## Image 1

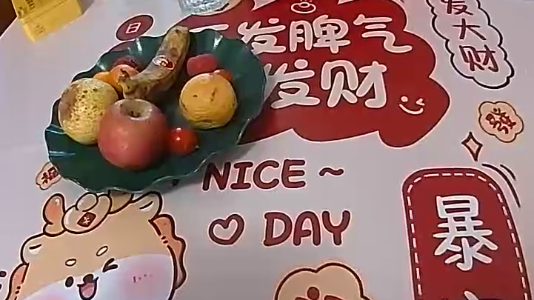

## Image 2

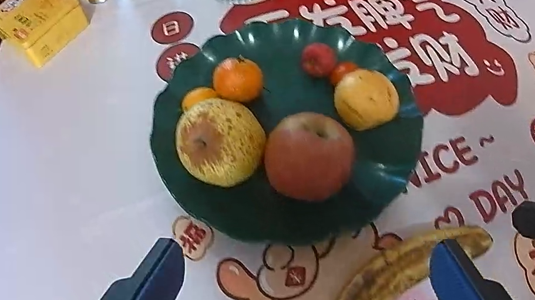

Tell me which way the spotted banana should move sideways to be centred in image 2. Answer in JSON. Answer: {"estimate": "left"}
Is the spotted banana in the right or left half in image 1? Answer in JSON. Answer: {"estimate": "left"}
